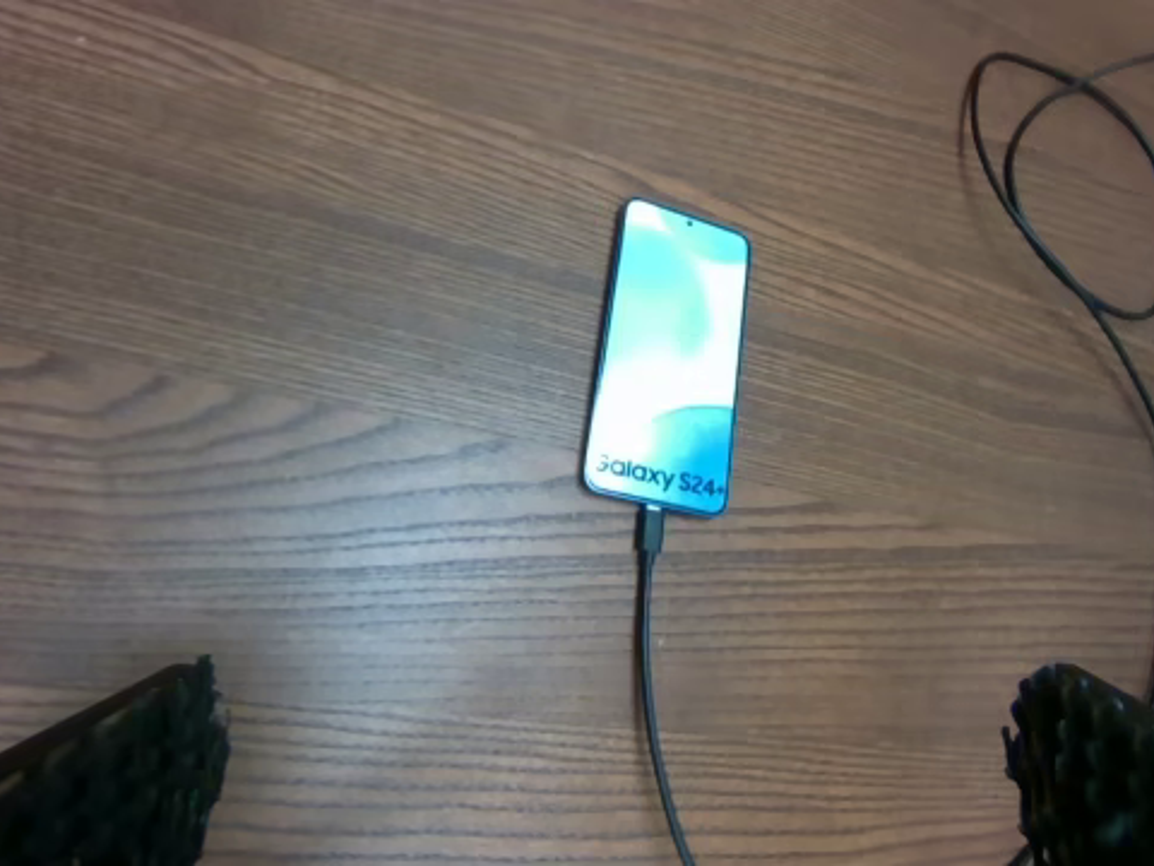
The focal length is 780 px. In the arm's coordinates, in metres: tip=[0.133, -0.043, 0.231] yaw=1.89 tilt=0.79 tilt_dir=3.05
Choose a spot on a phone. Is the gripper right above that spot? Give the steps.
Phone: at (671, 357)
Where the gripper would land: (360, 656)
Offset right in the picture: about 0.137 m
Offset up in the picture: about 0.144 m
Picture right, in the arm's axes = (cos(yaw), sin(yaw)) = (cos(1.89), sin(1.89)) = (-0.314, 0.949)
Picture up, in the arm's axes = (-sin(yaw), cos(yaw)) = (-0.949, -0.314)
Move = offset right * picture right + offset up * picture up = 0.137 * (-0.314, 0.949) + 0.144 * (-0.949, -0.314) = (-0.180, 0.085) m
New position = tip + move = (0.133, -0.043) + (-0.180, 0.085) = (-0.047, 0.042) m
Distance to move = sqrt((-0.180)^2 + 0.085^2) = 0.199 m
Lined up (within 0.02 m)? 0.199 >= 0.02, so no
